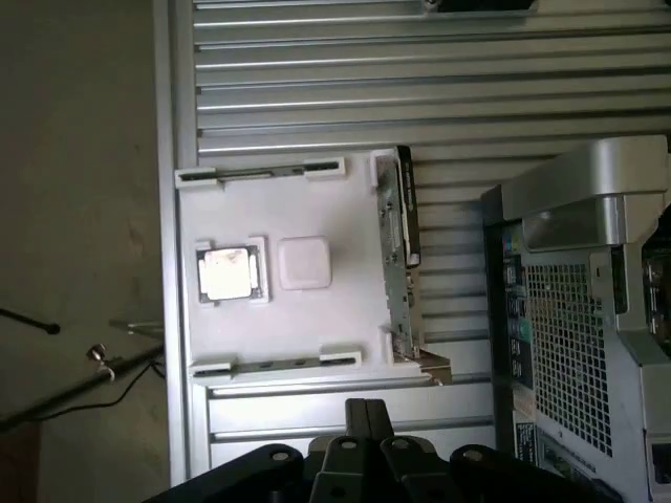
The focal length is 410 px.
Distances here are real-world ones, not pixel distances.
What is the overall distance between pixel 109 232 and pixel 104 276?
5.25 inches

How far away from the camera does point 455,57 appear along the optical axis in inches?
15.16

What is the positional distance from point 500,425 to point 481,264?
0.472 ft

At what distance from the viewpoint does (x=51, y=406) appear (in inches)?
16.30

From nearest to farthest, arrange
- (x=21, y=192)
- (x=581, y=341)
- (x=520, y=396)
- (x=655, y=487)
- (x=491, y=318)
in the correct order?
(x=655, y=487) → (x=581, y=341) → (x=520, y=396) → (x=491, y=318) → (x=21, y=192)

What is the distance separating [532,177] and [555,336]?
0.111 meters

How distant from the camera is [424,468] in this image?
0.094 m

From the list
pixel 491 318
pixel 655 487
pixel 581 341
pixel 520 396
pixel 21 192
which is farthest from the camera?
pixel 21 192

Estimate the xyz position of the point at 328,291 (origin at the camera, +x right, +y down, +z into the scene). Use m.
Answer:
(-0.005, 0.031, 0.365)

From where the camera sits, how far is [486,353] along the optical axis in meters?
0.376

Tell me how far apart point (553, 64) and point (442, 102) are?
112mm

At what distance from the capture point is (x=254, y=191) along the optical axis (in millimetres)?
368

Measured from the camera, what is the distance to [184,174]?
0.343m

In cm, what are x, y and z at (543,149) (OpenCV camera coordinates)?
(19.5, -10.0, 38.2)

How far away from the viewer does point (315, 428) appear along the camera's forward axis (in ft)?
1.210

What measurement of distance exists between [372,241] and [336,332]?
8.7 cm

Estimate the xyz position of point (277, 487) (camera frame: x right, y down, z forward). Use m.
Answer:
(-0.013, 0.054, 0.096)

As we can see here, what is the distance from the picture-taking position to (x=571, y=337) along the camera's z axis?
0.876 feet

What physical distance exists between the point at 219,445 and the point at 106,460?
111.0 centimetres

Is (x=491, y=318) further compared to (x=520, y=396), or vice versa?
(x=491, y=318)

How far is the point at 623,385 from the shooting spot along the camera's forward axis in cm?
22.1

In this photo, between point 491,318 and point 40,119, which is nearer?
point 491,318

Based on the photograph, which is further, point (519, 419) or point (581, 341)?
point (519, 419)
